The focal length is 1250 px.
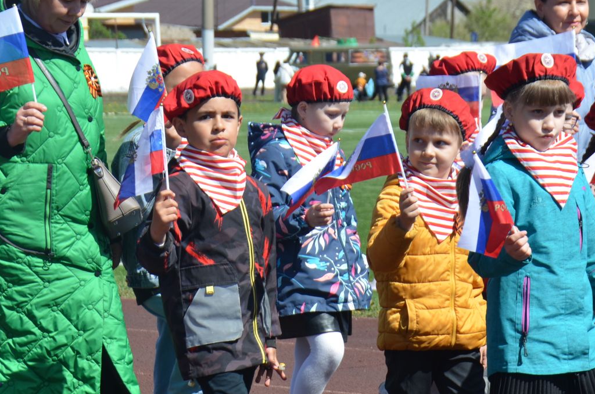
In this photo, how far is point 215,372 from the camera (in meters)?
4.63

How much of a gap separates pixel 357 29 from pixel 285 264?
69704mm

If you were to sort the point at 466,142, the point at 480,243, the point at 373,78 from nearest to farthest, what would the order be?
the point at 480,243, the point at 466,142, the point at 373,78

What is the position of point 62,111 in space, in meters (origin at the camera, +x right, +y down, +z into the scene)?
(-0.93, -0.34, 4.99)

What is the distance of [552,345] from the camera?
4.29 metres

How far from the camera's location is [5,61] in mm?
4682

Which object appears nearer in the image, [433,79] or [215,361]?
[215,361]

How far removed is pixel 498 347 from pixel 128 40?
61682mm

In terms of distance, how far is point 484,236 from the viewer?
13.9 ft

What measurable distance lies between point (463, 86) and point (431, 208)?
1.09 m

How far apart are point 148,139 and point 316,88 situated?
1286 mm

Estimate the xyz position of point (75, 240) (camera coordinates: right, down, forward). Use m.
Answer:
(-0.88, 0.17, 4.99)

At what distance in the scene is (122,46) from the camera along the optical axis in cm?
6208

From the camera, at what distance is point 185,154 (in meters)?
4.80

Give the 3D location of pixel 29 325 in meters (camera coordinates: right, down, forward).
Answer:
(-1.05, 0.51, 4.94)

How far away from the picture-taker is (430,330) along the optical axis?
4.93 m

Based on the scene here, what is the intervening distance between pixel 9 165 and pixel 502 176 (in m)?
1.91

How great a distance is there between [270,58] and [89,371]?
57.4 meters

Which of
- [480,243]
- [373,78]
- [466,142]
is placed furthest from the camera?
[373,78]

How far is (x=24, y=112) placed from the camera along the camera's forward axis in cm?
464

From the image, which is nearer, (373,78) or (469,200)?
(469,200)

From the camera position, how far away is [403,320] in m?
4.96
